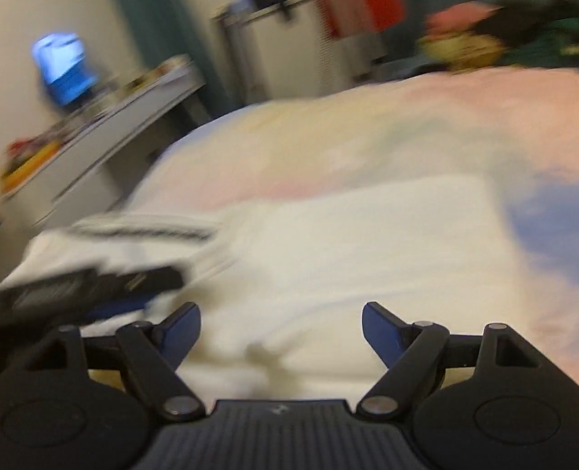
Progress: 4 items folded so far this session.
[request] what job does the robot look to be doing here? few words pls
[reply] handling fabric, maybe tidying or folding
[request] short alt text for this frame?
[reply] Blurry wrist-cam view of pale, soft fabric
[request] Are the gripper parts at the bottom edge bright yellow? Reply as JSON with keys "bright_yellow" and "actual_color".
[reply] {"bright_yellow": false, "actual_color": "black"}
[request] Find the depth of the spot at pixel 28,208. Measure in feet. No need to be exact. Write numbers in words.
[reply] three feet
[request] What's the range from the camera to the spot seen at 116,126? Measure in feet. No need to be exact. Write numbers in words.
[reply] four feet
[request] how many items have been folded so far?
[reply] 4 items
